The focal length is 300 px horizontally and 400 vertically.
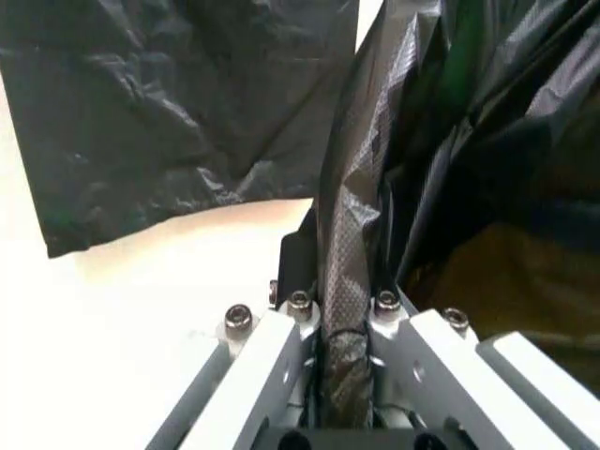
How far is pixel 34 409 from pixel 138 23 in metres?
0.337

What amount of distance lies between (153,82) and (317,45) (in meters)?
0.175

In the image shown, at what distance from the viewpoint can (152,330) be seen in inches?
15.01

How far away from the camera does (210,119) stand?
0.320 meters

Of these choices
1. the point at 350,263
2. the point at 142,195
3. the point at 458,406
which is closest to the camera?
the point at 458,406

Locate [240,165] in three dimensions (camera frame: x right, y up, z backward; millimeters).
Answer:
(-67, 53, -355)

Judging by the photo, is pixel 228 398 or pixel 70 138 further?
pixel 70 138

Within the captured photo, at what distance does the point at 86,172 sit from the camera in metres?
0.254

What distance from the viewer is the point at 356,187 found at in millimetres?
90

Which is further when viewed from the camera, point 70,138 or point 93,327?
point 93,327

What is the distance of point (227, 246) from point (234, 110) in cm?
13.5

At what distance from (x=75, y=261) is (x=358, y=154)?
1.112ft

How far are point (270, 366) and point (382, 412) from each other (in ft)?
0.140

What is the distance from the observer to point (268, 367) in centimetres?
6.6

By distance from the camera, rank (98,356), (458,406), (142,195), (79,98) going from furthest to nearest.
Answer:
1. (98,356)
2. (142,195)
3. (79,98)
4. (458,406)

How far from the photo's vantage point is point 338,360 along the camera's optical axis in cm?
8.4

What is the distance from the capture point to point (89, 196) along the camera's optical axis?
261 mm

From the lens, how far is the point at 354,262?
0.087 meters

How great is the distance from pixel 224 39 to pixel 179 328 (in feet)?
0.891

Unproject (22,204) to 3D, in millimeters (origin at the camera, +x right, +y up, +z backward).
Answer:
(-255, 15, -281)

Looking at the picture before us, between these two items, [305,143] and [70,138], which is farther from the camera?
[305,143]

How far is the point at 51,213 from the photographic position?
24.2 cm

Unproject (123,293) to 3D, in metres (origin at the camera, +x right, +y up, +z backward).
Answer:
(-0.202, -0.058, -0.351)
